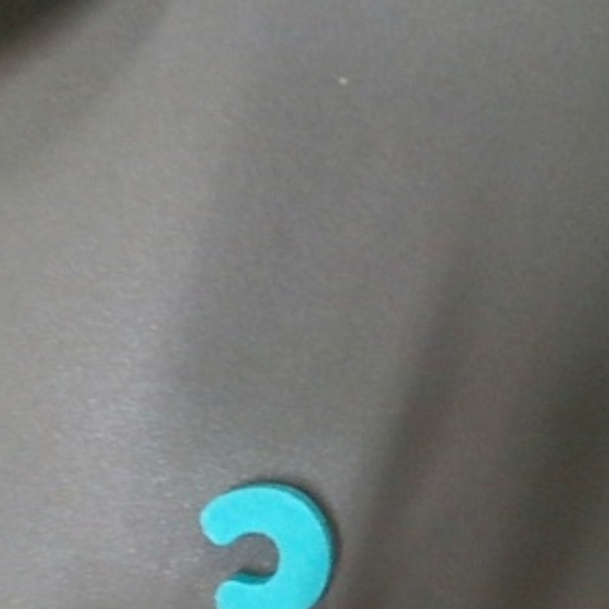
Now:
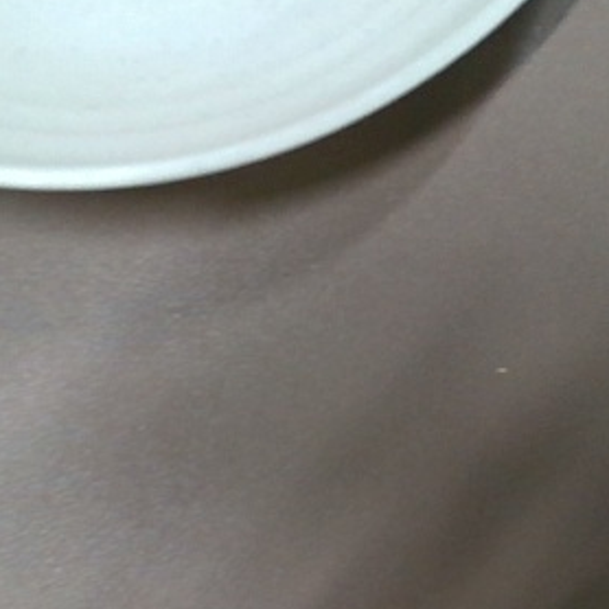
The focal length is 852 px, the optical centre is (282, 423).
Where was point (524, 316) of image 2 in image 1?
[347, 21]
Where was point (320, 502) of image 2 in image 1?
[222, 278]
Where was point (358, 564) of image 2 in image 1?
[280, 322]
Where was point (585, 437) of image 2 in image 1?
[453, 111]
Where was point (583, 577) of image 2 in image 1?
[505, 248]
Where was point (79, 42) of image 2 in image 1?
out of view
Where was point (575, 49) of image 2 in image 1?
out of view
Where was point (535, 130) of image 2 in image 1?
out of view
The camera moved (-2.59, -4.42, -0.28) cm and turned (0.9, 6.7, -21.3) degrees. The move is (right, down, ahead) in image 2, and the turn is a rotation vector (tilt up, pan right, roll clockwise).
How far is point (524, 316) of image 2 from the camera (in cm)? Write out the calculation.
In image 1: (347, 21)
Lens distortion: small
With the camera's turn undone = (347, 21) rotated by (-0.9, -6.7, 21.3) degrees = (386, 73)
Parallax in y = 73 − 316 = -243 px
Pixels from centre = 73 − 423 = -350 px
Depth = (focal length × move down − pixels from centre × move ahead) ÷ parallax = (852 × (-4.42) − (-350) × (-0.28)) ÷ (-243) = (-3765.84 − 98) ÷ (-243) = -3863.84 ÷ (-243) = 15.9 cm
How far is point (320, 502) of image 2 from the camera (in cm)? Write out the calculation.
In image 1: (222, 278)
Lens distortion: small
With the camera's turn undone = (222, 278) rotated by (-0.9, -6.7, 21.3) degrees = (178, 259)
Parallax in y = 259 − 502 = -243 px
Pixels from centre = 259 − 423 = -164 px
Depth = (focal length × move down − pixels from centre × move ahead) ÷ parallax = (852 × (-4.42) − (-164) × (-0.28)) ÷ (-243) = (-3765.84 − 45.92) ÷ (-243) = -3811.76 ÷ (-243) = 15.7 cm
